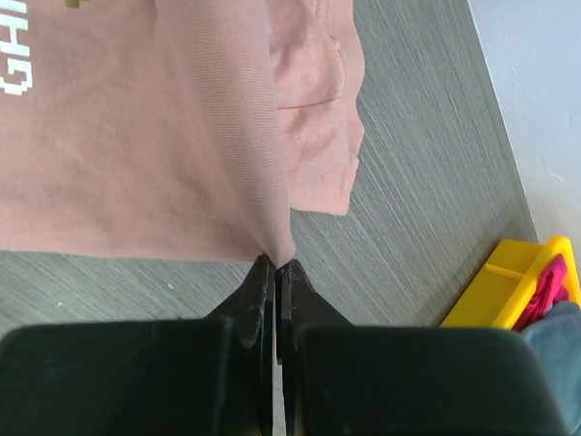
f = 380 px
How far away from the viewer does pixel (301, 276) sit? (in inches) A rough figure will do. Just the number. 5
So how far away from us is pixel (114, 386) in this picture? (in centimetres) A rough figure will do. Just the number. 3
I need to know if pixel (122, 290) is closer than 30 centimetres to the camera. yes
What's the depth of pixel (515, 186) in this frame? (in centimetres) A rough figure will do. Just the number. 42
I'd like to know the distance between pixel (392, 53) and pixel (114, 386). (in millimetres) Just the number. 305
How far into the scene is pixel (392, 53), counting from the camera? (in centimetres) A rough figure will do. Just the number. 29
